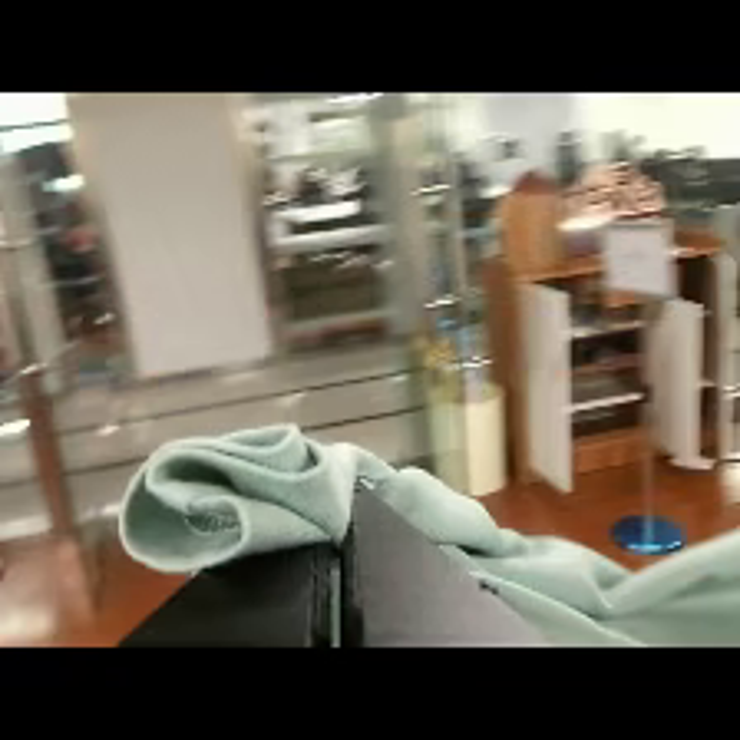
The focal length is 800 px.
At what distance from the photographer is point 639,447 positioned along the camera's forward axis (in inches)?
113.66
